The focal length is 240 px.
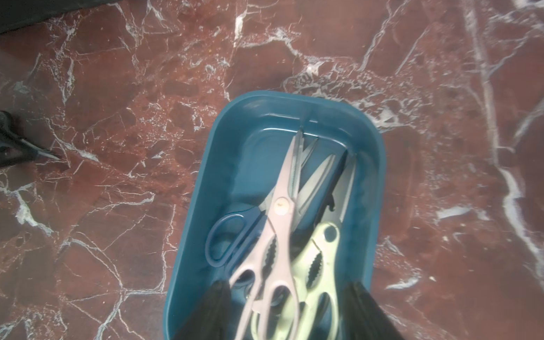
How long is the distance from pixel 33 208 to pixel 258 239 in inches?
12.69

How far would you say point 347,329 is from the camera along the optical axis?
0.304ft

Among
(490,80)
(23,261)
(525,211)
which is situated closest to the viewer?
(525,211)

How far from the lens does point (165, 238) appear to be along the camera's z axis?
0.30m

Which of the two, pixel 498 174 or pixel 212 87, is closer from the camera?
pixel 498 174

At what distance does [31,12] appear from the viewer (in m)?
0.37

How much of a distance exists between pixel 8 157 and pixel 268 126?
13.17 inches

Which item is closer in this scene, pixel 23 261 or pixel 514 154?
pixel 514 154

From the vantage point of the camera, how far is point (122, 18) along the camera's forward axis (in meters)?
0.36

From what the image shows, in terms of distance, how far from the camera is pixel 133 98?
33.6 centimetres

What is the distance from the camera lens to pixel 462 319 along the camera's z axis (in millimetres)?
227

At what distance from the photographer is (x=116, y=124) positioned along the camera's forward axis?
33.5 cm

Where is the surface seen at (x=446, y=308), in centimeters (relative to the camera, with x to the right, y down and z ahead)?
(17.4, 12.7, 23.1)

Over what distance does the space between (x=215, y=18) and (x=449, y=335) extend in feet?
1.45

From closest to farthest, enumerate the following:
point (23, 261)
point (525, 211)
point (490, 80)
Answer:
point (525, 211), point (490, 80), point (23, 261)

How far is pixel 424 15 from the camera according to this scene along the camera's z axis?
0.891 feet

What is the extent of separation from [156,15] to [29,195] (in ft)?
0.96

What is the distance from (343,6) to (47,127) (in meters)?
0.44

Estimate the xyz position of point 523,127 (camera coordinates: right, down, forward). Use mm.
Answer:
(270, -42, 235)

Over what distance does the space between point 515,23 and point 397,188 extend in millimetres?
228

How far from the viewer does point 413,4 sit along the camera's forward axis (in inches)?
10.87

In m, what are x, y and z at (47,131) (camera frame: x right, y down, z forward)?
(-0.322, -0.053, 0.356)

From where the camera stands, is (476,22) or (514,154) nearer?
(514,154)
